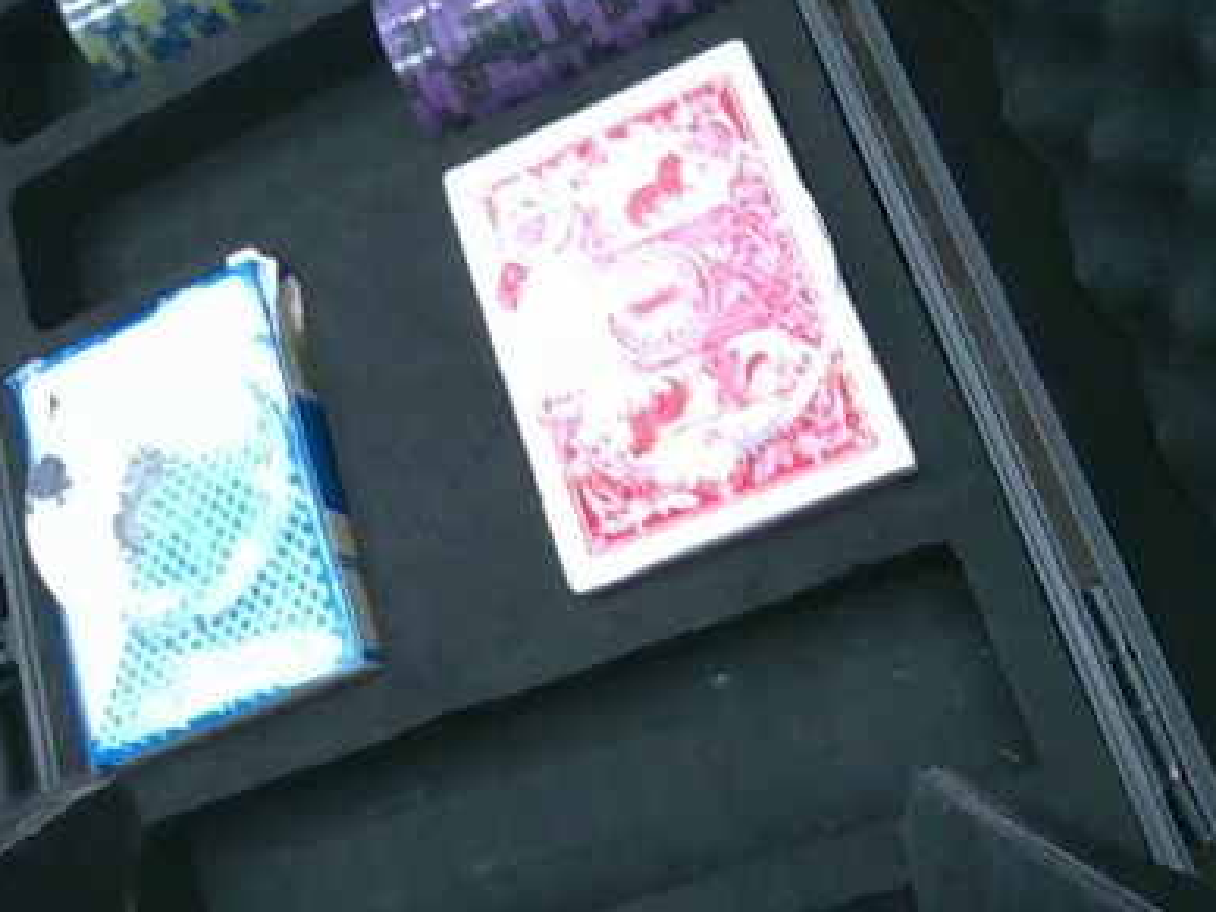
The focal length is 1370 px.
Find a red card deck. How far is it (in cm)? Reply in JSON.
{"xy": [672, 311], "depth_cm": 24.9}
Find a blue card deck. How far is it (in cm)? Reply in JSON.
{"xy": [186, 509], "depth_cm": 27.1}
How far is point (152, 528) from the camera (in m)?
0.274
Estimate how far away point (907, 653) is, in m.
0.251
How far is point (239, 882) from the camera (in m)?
0.288
